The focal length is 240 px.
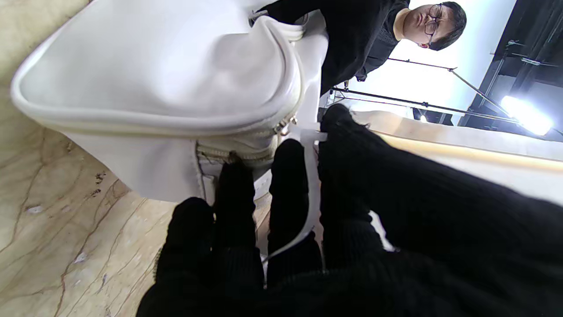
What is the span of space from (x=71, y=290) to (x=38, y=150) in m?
0.121

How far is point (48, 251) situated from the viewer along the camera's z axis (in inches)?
6.64

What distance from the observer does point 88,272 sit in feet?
0.659

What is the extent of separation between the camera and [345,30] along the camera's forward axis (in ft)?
0.723

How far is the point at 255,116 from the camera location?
0.359ft

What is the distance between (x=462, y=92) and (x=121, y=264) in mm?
2629

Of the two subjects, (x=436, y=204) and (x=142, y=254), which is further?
(x=142, y=254)

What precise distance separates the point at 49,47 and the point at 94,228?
140 mm

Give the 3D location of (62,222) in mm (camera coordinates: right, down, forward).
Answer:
(-160, 47, 173)

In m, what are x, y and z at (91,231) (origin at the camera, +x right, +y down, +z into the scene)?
(-0.157, 0.061, 0.196)

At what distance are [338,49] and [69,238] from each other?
0.274 meters

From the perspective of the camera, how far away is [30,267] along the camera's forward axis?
0.160 m

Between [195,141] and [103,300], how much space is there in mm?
219

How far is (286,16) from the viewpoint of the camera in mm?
222

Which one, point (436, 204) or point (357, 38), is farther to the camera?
point (357, 38)

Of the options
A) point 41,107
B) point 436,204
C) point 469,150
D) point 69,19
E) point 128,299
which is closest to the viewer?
point 436,204

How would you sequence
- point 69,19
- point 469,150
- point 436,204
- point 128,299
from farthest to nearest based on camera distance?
1. point 469,150
2. point 128,299
3. point 69,19
4. point 436,204

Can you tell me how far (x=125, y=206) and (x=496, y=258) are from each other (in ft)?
0.843

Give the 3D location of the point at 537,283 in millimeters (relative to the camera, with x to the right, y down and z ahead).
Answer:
(47, 23, 43)

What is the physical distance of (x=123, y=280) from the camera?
0.785 ft

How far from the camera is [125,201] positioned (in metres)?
0.220

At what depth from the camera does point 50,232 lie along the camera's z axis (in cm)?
16.7

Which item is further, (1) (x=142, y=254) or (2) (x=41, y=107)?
(1) (x=142, y=254)
